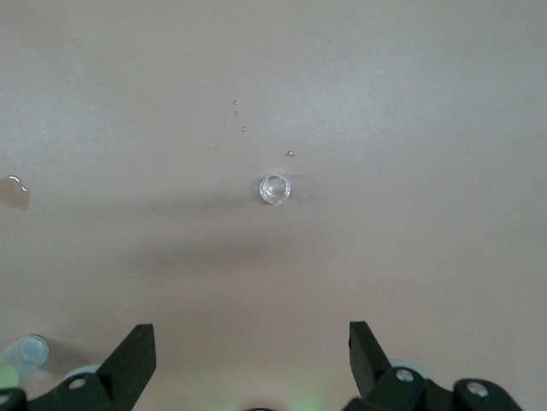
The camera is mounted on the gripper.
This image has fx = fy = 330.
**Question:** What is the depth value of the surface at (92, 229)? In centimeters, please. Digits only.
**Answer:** 65.0

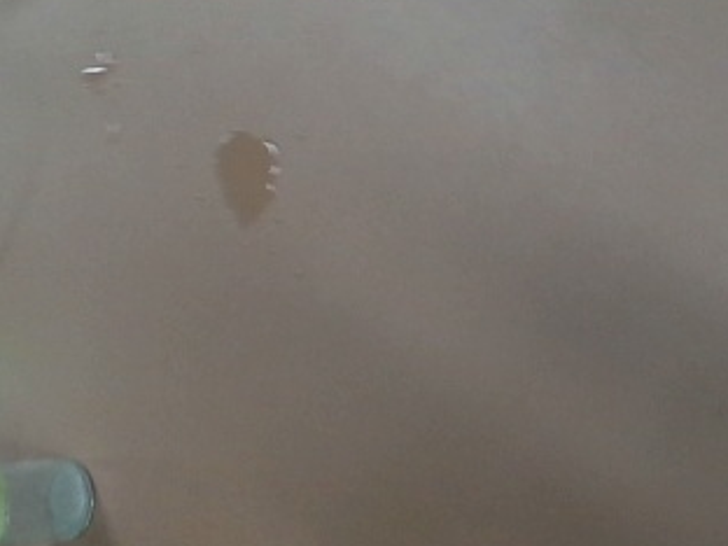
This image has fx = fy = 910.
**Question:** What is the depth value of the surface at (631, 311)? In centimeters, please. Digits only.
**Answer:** 51.8

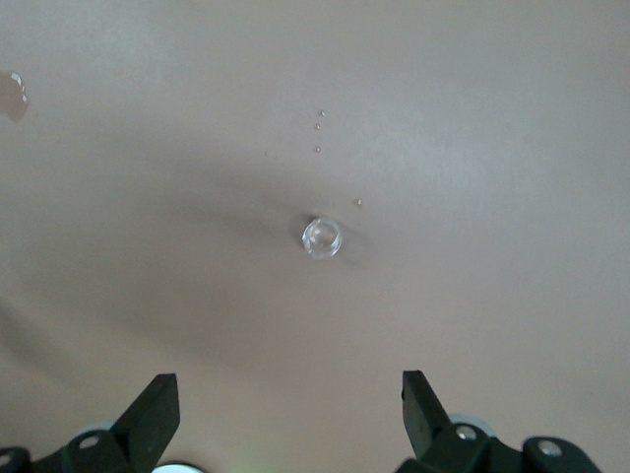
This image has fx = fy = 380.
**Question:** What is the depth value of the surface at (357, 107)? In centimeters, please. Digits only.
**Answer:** 52.4

